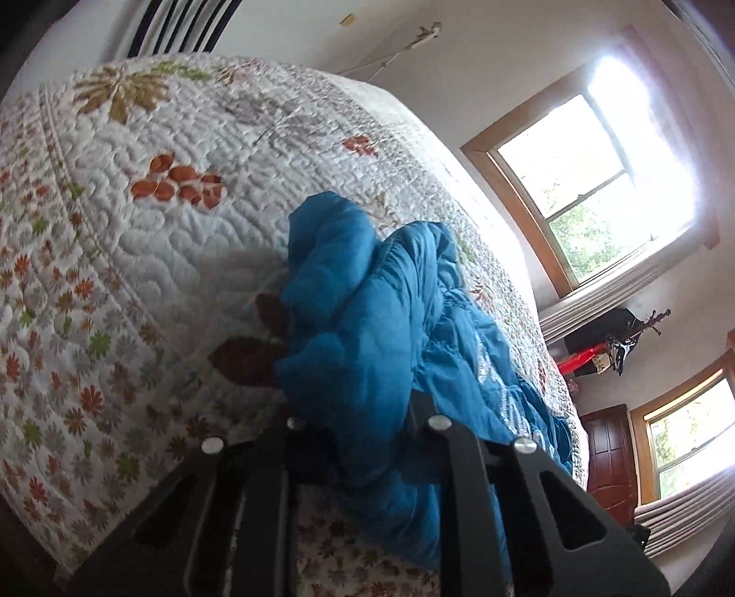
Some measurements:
How do the spot at pixel (494,372) and the jacket seen at (368,331) compare, which is closer to the camera? jacket seen at (368,331)
If you measured from the camera, would the spot at pixel (599,303) or the spot at pixel (170,233) be closer? spot at pixel (170,233)
What's the distance to the spot at pixel (398,96) from the camera position, in centimetres? Roughly is fine. Leave out the unit. 151
I need to know: is the spot at pixel (359,344) over 6 centimeters from the camera? Yep
depth from camera for the spot at pixel (530,133)
Report lengths in centimetres. Roughly is fine. Leave out the unit. 150
Tell me how far into the scene the spot at pixel (194,424) sits, measured from the camera. Report lengths in centimetres. Roughly is fine. Leave out the unit. 11
